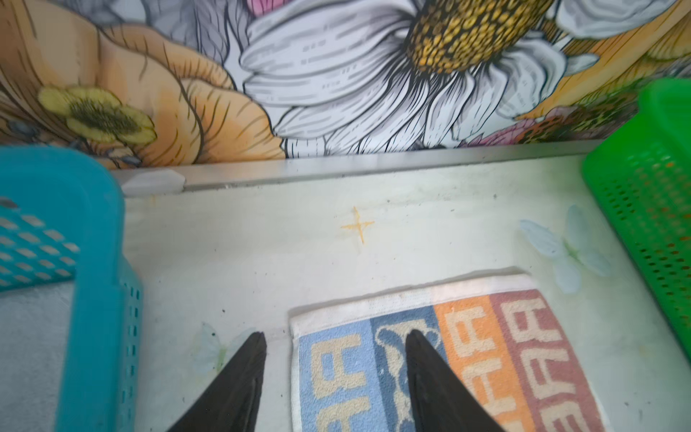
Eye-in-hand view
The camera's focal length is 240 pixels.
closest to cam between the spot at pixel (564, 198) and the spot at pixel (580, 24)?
the spot at pixel (580, 24)
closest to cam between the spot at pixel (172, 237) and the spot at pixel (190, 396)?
the spot at pixel (190, 396)
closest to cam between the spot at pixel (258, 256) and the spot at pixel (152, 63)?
the spot at pixel (152, 63)
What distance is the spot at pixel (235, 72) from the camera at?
175 millimetres
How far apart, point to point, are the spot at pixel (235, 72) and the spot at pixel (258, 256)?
134 millimetres
